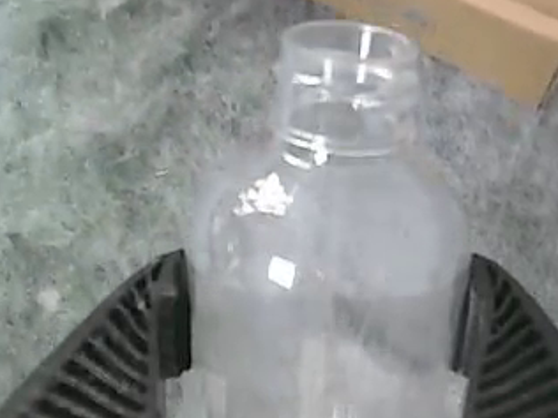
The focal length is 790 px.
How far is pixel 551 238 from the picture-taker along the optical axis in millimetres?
221

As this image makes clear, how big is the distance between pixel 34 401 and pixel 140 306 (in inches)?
0.99

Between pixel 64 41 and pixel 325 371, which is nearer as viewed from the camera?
pixel 325 371

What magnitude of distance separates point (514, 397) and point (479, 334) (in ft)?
0.057

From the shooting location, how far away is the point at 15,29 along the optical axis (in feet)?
0.864

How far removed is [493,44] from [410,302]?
0.099m

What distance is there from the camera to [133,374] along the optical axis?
10.9cm

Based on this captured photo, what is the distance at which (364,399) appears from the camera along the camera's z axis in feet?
0.420

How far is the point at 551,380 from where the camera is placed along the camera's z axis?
10.3cm

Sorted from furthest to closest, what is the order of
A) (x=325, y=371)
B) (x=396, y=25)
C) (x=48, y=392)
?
(x=396, y=25) > (x=325, y=371) > (x=48, y=392)

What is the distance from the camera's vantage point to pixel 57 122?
0.254m

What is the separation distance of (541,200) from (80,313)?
0.451 ft

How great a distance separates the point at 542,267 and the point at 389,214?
0.114 meters

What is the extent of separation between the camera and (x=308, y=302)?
4.76 inches

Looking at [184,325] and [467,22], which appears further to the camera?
[467,22]

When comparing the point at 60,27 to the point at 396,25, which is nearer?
the point at 396,25

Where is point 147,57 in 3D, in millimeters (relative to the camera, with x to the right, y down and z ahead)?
(-41, -48, 254)

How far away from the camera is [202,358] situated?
13.0 cm

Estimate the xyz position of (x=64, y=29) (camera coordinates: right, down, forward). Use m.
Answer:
(-0.069, -0.058, 0.261)

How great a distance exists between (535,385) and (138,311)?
0.057m

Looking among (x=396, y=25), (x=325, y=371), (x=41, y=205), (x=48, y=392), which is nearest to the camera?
(x=48, y=392)

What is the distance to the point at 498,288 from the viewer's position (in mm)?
124

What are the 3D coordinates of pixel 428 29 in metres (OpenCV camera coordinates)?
(0.040, -0.049, 0.211)
